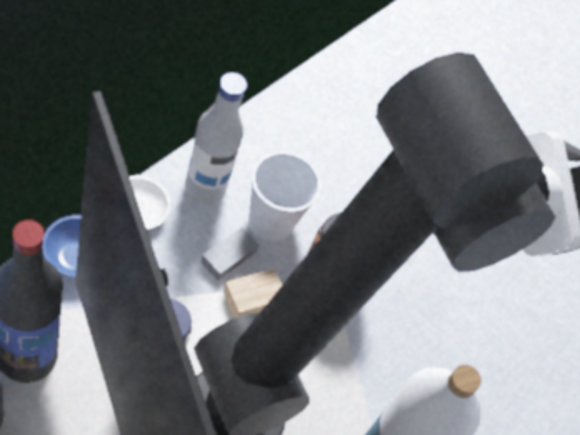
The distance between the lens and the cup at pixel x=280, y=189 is 1.49 m.
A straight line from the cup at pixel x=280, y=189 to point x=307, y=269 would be 0.46 m long.
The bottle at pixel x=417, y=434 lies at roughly 1.13 m from the camera.
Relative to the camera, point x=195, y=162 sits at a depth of 1.43 m.
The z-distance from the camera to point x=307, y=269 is 1.04 m.
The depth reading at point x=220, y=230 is 1.48 m.
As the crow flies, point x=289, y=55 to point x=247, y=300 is 1.11 m.
